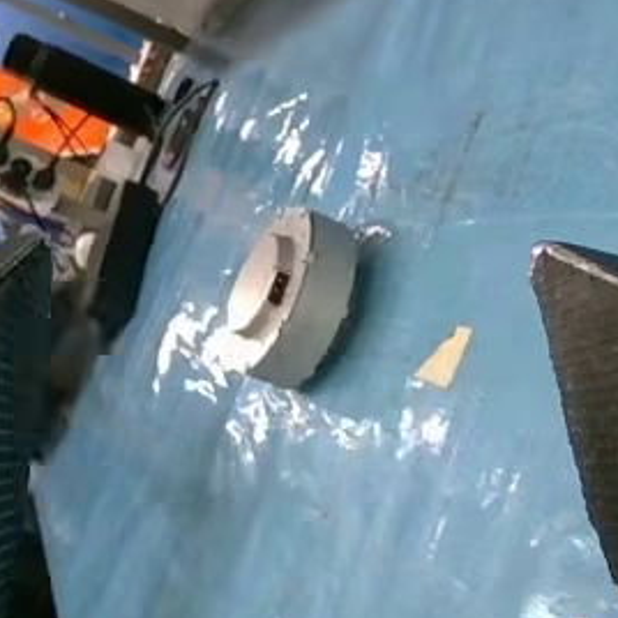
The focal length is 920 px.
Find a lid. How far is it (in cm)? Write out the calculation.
Position in the image: (296, 291)
Edges: (261, 380), (322, 216)
Apparent span = √((322 − 261)² + (380 − 216)²) = 175 px
True span ≈ 8.2 cm
Depth = focal length × true span / apparent span = 920 × 8.2 / 175 = 43.1 cm
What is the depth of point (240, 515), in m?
0.450
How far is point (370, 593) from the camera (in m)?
0.313
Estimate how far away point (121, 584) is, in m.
0.580
